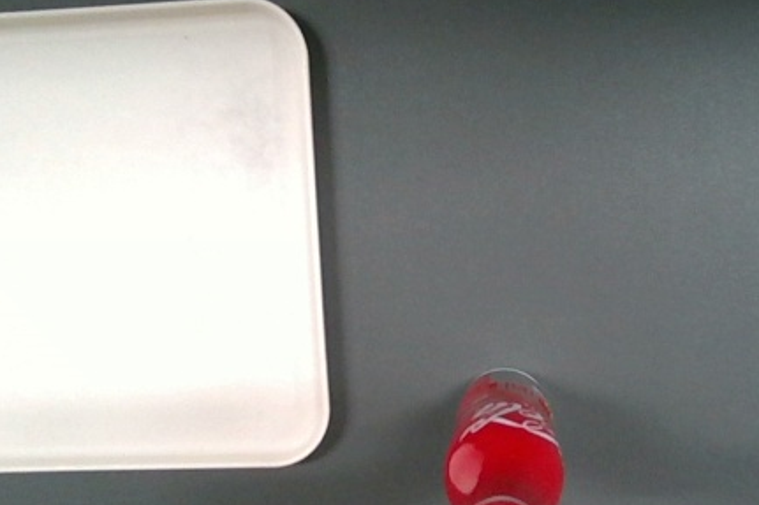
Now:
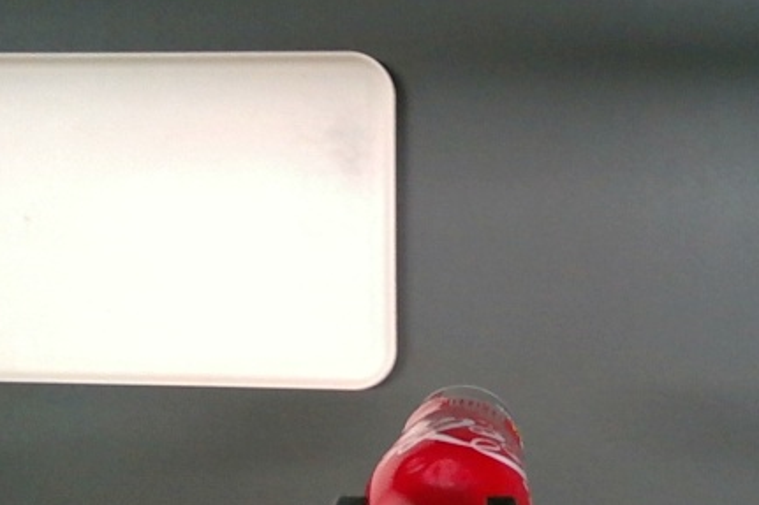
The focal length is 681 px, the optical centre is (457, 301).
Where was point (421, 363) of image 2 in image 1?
[368, 424]
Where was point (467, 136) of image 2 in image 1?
[413, 106]
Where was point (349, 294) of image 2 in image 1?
[263, 334]
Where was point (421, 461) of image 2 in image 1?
moved
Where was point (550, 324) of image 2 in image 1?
[543, 363]
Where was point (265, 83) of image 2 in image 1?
[133, 50]
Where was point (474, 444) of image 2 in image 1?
moved
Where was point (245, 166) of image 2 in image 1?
[114, 165]
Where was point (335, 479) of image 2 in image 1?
out of view
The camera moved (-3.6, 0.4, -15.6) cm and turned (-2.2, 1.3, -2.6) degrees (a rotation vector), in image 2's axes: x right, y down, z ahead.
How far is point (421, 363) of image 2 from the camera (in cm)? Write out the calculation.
Same point in image 1: (368, 424)
Lens distortion: small
Without the rotation = (368, 424) rotated by (2.2, -1.3, 2.6) degrees = (348, 393)
Disparity in x = 348 - 421 = -73 px
Pixels from centre = 348 - 457 = -109 px
Depth = (focal length × move right - pixels from centre × move ahead) / disparity = (681 × (-3.6) - (-109) × (-15.6)) / (-73) = (-2451.6 - 1700.4) / (-73) = -4152 / (-73) = 56.9 cm
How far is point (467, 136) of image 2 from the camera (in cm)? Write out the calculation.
Same point in image 1: (413, 106)
Lens distortion: small
Without the rotation = (413, 106) rotated by (2.2, -1.3, 2.6) degrees = (406, 75)
Disparity in x = 406 - 467 = -61 px
Pixels from centre = 406 - 457 = -51 px
Depth = (focal length × move right - pixels from centre × move ahead) / disparity = (681 × (-3.6) - (-51) × (-15.6)) / (-61) = (-2451.6 - 795.6) / (-61) = -3247.2 / (-61) = 53.2 cm
